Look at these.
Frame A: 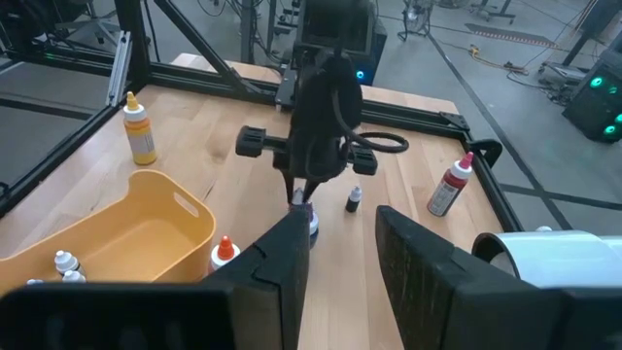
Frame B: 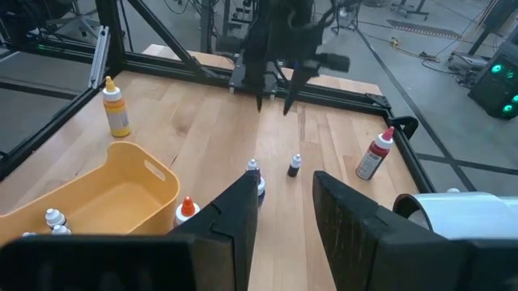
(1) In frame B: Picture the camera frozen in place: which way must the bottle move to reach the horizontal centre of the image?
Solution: Right
